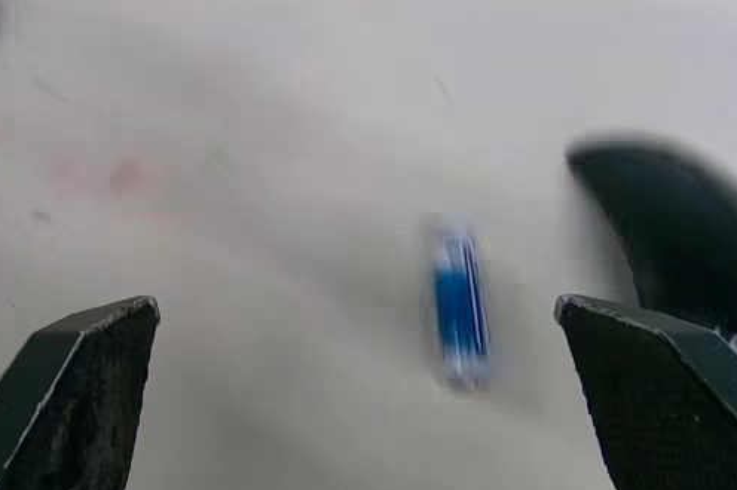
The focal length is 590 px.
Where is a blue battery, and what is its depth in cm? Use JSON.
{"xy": [456, 279], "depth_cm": 16.7}
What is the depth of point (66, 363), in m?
0.07
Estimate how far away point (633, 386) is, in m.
0.08
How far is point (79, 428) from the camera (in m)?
0.07
